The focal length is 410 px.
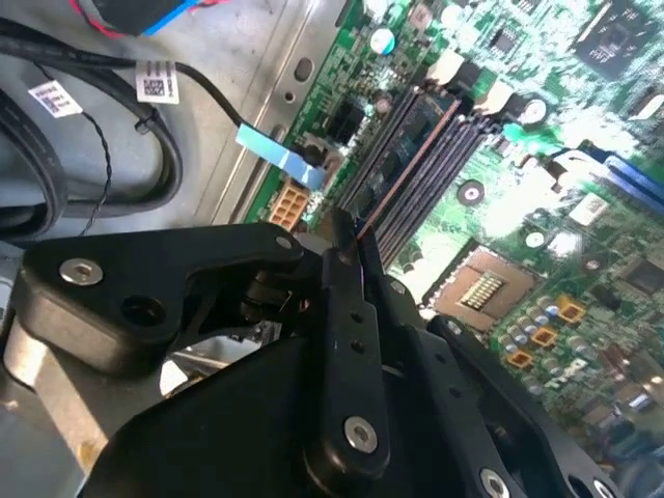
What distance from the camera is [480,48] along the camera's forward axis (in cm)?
14.7

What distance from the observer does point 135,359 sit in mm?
65

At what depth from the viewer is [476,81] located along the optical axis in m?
0.14

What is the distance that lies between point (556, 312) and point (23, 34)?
24.7 centimetres

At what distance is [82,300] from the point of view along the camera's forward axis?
0.06 metres

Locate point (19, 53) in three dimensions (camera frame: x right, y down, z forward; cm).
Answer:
(-9.7, -6.1, 12.7)

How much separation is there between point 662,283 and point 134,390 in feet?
0.77

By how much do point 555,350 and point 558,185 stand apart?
4.01 inches

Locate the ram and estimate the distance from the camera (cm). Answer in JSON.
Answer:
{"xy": [410, 164], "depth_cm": 15.8}

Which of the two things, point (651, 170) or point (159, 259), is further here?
point (651, 170)

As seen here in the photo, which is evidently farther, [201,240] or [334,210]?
[334,210]

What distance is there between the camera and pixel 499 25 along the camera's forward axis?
5.66 inches

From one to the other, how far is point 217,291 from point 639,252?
7.81 inches

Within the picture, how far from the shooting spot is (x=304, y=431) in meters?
0.07

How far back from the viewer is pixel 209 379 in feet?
0.23

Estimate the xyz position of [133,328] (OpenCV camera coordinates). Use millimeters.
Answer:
(-31, 13, 65)

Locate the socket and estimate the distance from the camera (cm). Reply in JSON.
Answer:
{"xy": [478, 289], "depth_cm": 20.2}

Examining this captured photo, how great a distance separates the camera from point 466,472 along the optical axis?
6.2 centimetres

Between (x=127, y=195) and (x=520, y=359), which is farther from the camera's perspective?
(x=520, y=359)
